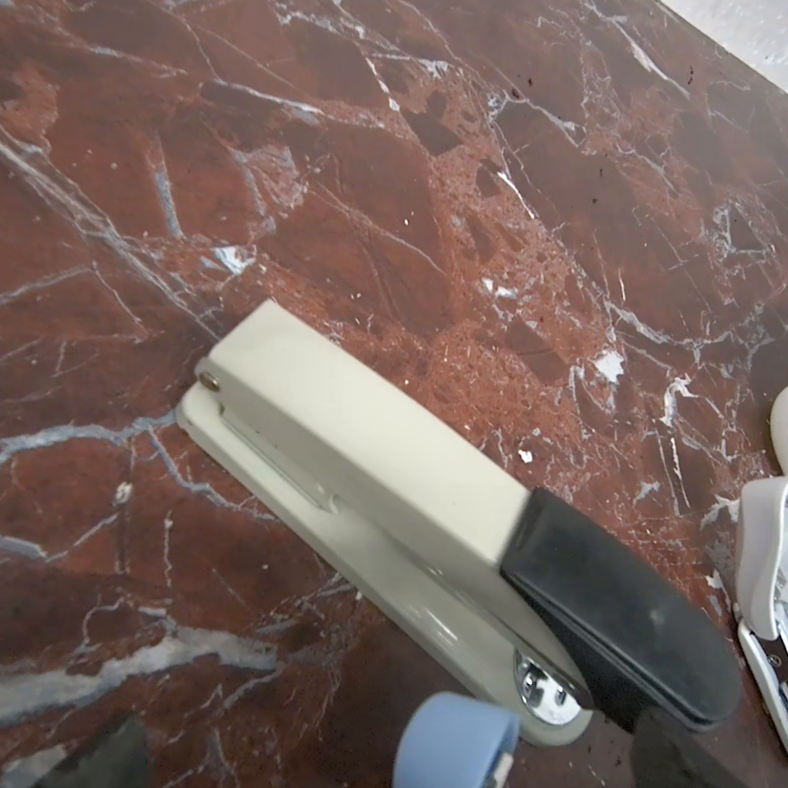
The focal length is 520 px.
Prompt: side-to-side offset of the small white stapler at (x=781, y=609) from fingertips
Response: 16.4 cm right.

Prompt: How far is the small white stapler at (x=781, y=609) from me, looking through this camera?
Response: Approx. 21.4 cm.

